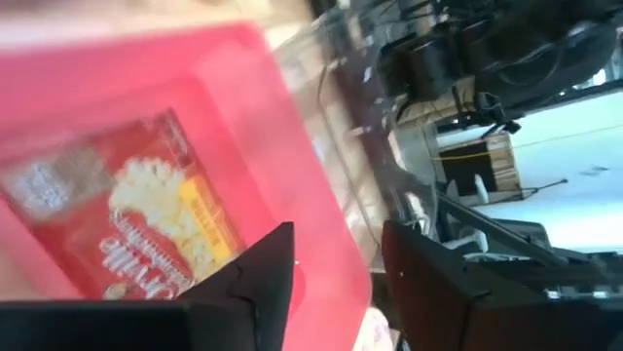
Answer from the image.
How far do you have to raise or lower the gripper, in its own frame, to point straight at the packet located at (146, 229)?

Down by 3.7cm.

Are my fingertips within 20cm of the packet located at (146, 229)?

Yes.

